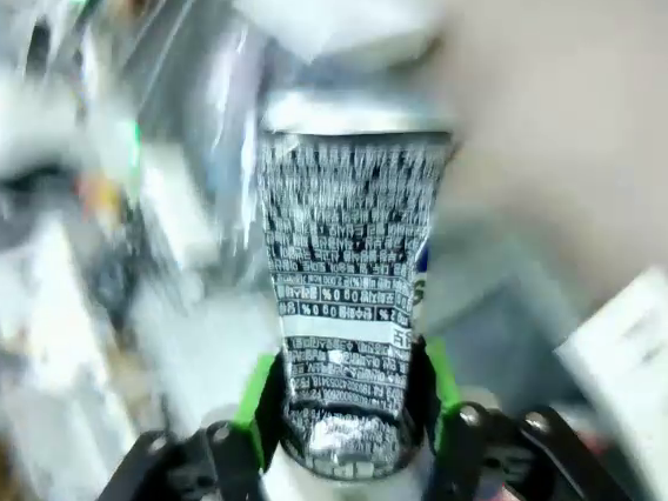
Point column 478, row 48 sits 29.3 cm from the camera.
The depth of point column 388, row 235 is 10.4 cm.
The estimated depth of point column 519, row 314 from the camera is 27.3 cm.
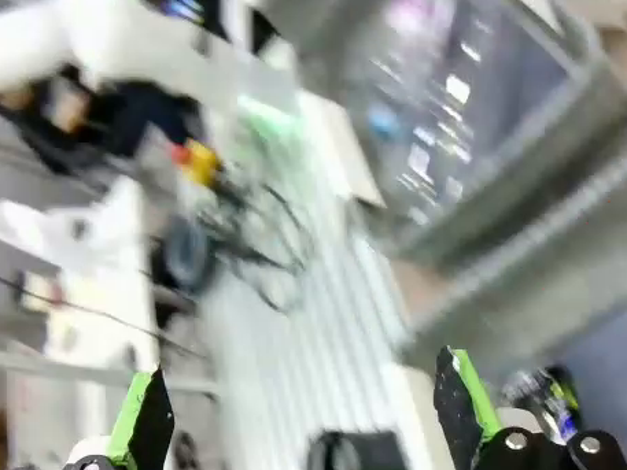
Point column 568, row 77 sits 36.3 cm from the camera.
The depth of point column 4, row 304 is 250.4 cm.
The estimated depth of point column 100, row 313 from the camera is 98.8 cm.
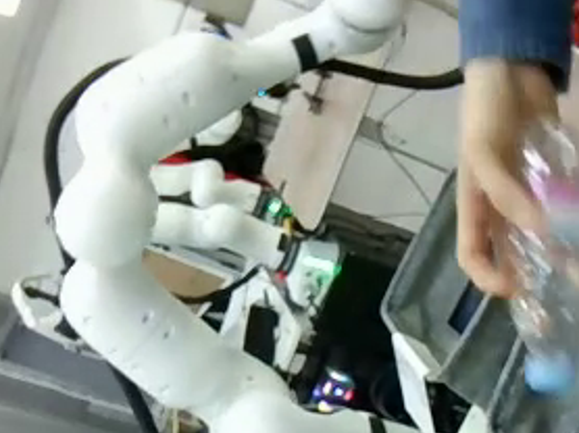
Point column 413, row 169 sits 221.4 cm from the camera.
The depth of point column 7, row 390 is 458.9 cm.
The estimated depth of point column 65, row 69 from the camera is 535.5 cm.
